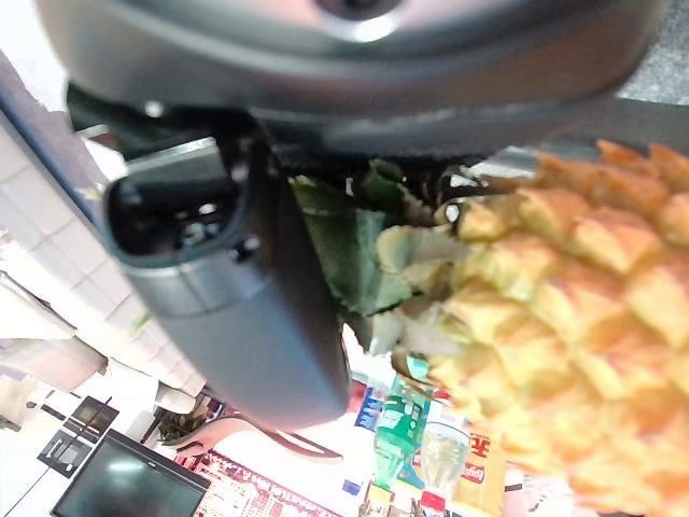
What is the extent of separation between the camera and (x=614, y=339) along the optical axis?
67 mm

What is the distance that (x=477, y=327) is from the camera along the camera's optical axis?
0.079 m

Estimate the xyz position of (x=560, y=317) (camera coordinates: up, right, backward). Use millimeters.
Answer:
(-11, 48, -71)

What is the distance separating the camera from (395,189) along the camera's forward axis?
83 millimetres

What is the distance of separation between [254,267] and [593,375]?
0.244 ft

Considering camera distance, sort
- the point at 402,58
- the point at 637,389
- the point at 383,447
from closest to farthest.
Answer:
the point at 402,58 < the point at 637,389 < the point at 383,447

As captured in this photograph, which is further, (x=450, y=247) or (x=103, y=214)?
(x=450, y=247)

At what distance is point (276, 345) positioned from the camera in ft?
0.213

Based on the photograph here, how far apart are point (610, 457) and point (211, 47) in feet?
0.351

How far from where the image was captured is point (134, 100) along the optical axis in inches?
1.96

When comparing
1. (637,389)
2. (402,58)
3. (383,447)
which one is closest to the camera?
(402,58)

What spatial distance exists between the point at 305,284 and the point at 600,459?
77mm

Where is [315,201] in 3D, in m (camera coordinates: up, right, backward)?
(0.017, -0.006, -0.084)

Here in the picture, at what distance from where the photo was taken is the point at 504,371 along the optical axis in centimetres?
7.7

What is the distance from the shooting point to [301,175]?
0.082m

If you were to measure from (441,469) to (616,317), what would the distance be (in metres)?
0.411

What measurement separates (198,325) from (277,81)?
4.1 centimetres

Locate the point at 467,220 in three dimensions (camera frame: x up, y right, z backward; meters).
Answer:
(0.012, 0.032, -0.082)

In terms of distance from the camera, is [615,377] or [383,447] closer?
[615,377]

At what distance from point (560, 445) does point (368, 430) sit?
48.5 cm

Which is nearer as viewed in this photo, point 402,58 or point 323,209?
point 402,58

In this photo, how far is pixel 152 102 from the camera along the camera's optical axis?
5.0 centimetres

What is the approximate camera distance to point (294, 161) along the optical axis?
70mm
